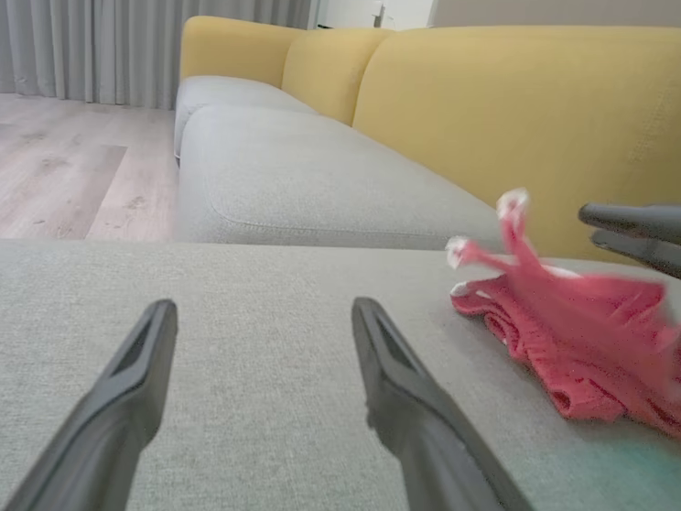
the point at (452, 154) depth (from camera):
44.0 inches
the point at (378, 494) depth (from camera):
8.0 inches
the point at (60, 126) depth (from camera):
91.0 inches
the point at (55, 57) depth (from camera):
117.6 inches
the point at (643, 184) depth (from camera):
29.5 inches
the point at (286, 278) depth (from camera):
14.8 inches
